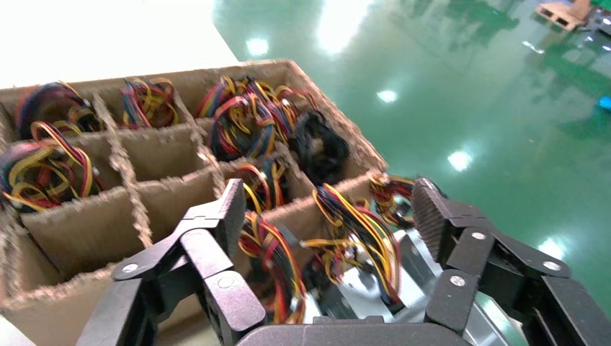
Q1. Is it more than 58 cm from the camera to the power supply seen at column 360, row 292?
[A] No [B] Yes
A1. A

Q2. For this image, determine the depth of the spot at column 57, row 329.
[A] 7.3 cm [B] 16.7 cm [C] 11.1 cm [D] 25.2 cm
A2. D

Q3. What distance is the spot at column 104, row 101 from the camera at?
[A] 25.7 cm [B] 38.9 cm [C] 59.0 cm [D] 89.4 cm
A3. B

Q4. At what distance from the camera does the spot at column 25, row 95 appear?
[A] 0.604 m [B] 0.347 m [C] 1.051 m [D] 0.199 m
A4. B

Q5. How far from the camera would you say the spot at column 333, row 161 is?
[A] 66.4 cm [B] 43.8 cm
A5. B

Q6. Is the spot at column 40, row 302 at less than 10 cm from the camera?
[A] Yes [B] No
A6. B

